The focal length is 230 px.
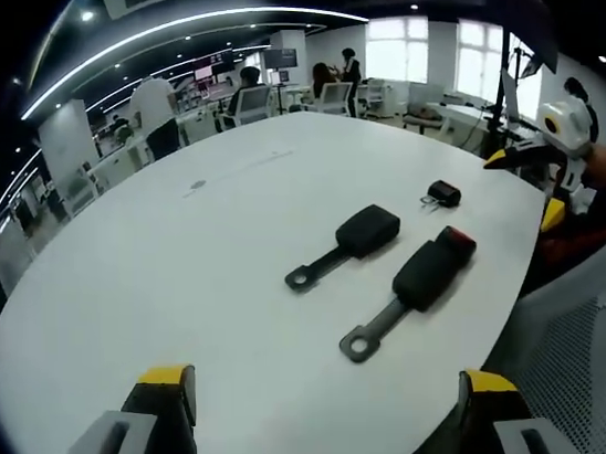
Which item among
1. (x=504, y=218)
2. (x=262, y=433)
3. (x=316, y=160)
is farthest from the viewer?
(x=316, y=160)

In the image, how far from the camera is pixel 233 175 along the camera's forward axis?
1.588 feet

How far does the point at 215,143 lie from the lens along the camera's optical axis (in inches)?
29.29

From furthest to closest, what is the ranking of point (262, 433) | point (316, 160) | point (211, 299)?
1. point (316, 160)
2. point (211, 299)
3. point (262, 433)

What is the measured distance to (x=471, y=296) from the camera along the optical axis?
199 mm

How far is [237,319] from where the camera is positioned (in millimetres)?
213

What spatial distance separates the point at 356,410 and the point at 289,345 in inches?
3.25

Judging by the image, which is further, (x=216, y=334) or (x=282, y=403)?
(x=216, y=334)

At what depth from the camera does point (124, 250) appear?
1.069 ft

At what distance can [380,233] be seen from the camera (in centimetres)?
26.9

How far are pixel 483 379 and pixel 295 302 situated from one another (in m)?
0.184

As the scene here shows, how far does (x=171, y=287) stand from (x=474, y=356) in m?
0.344

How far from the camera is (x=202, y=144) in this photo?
764 millimetres

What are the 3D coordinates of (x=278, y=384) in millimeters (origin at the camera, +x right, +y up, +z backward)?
(-23, -127, -158)

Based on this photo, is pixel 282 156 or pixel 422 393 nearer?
pixel 422 393

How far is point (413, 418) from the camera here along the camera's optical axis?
11.9 centimetres

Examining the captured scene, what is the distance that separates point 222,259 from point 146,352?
15.1 centimetres

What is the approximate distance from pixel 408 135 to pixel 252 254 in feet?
2.010

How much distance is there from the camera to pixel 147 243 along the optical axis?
33.1cm

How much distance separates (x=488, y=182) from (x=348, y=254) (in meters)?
0.401

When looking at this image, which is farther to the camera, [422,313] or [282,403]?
[422,313]

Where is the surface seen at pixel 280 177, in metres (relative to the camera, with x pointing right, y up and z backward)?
(-0.044, 0.097, -0.446)

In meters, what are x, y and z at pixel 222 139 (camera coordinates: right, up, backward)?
(-0.287, 0.315, -0.761)
